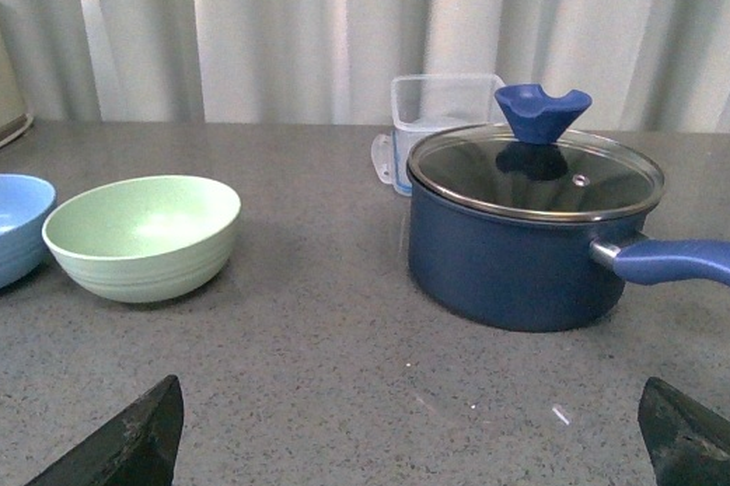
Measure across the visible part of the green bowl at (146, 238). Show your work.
Real span ≈ 11.7 cm
Edges: (52, 253), (236, 227)
Span in the image = √((236 − 52)² + (253 − 227)²) = 186 px
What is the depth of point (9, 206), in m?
0.463
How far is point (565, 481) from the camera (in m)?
0.270
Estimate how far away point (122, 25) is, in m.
0.719
